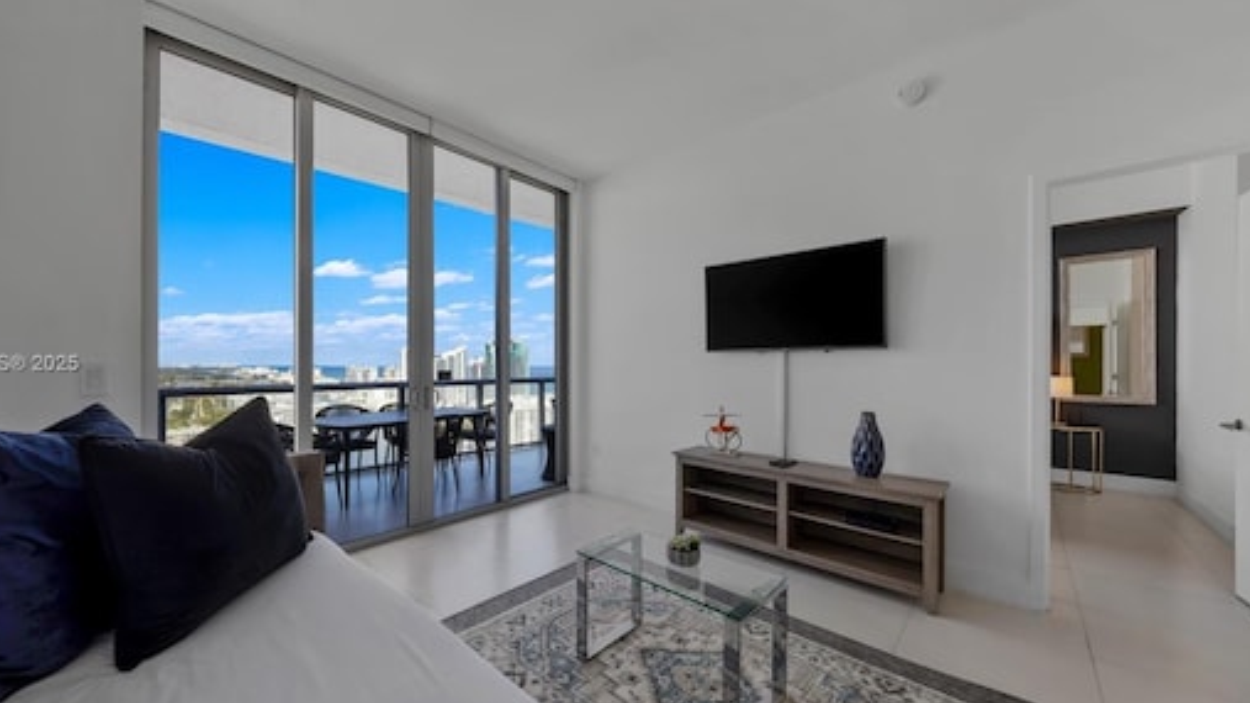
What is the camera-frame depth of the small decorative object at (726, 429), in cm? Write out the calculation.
Opposite edges: (721, 405), (721, 451)
True size parallel to the image plane ≈ 29.6 cm
Size in pixels = 451 - 405 = 46 px
Focal length ≈ 540 px
Depth = focal length · true size / size in pixels = 540 · 29.6 / 46 = 347.5 cm
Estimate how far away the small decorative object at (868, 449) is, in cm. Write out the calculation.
Opposite edges: (869, 410), (869, 479)
True size parallel to the image plane ≈ 35.1 cm
Size in pixels = 479 - 410 = 69 px
Depth = focal length · true size / size in pixels = 540 · 35.1 / 69 = 274.7 cm
